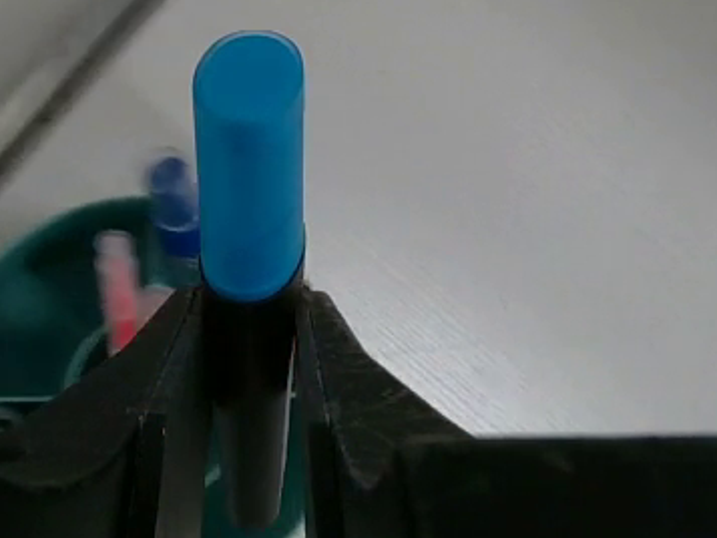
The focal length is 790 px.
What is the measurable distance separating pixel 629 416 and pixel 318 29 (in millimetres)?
286

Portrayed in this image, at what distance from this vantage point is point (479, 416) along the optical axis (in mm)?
438

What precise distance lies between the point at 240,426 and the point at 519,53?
0.39 meters

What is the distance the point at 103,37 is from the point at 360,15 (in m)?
0.14

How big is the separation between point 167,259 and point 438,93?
0.24m

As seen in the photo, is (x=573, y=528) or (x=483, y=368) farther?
(x=483, y=368)

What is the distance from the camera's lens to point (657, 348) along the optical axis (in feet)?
1.61

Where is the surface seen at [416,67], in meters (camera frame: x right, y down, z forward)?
(0.033, -0.116, 0.451)

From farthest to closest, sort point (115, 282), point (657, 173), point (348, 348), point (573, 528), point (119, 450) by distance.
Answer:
point (657, 173), point (115, 282), point (348, 348), point (119, 450), point (573, 528)

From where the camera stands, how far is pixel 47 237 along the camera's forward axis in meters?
0.28

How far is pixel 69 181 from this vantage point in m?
0.37

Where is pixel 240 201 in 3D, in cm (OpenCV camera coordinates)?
(-1.6, -0.9, 10.7)

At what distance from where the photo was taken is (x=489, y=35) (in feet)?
1.55

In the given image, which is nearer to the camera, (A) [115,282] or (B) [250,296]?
(B) [250,296]

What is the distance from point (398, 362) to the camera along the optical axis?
0.42m

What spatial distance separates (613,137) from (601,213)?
0.05m

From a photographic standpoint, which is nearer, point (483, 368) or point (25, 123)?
point (25, 123)

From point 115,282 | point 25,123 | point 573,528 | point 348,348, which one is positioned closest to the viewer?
point 573,528

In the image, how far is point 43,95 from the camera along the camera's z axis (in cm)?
40.1

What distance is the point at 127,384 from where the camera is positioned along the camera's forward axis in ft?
0.31

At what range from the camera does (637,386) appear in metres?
0.48

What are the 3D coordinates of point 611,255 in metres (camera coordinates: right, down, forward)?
(0.151, -0.009, 0.487)

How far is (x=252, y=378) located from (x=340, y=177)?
0.980 feet
